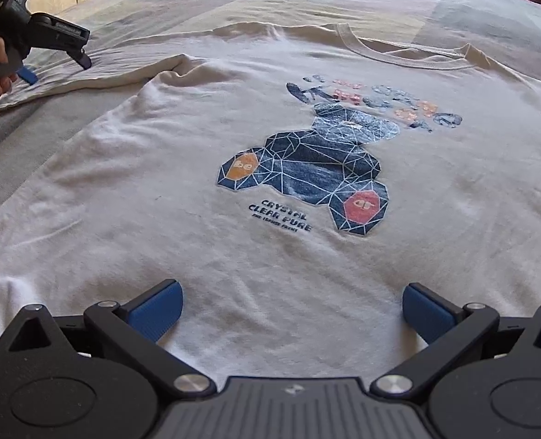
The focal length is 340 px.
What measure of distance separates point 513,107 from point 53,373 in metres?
0.358

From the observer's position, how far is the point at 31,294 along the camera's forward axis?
15.8cm

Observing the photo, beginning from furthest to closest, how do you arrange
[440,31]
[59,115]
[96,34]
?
1. [96,34]
2. [440,31]
3. [59,115]

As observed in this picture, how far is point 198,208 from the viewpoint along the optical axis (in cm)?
19.4

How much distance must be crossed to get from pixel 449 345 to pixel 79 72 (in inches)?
19.14

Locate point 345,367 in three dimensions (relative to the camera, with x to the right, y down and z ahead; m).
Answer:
(0.030, 0.061, 0.128)

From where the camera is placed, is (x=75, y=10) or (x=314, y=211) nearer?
(x=314, y=211)

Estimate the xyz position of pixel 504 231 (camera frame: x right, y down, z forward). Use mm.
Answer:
(132, 8, 161)

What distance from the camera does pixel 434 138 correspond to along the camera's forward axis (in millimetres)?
222

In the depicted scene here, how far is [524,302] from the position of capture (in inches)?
5.21

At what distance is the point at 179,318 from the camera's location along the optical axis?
139 millimetres

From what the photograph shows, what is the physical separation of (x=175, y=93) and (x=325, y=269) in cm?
22.9

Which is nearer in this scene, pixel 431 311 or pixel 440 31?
pixel 431 311

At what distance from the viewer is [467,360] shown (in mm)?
67

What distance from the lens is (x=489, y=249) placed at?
0.156m

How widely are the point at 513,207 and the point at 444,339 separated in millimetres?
153

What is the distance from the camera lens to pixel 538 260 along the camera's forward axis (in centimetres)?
14.5

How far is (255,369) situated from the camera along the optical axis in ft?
0.430

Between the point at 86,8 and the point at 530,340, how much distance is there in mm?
1171

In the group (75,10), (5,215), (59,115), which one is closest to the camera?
(5,215)

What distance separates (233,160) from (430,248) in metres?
0.133

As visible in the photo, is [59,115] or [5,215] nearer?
[5,215]

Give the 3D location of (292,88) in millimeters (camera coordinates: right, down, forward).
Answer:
(18, -113, 281)
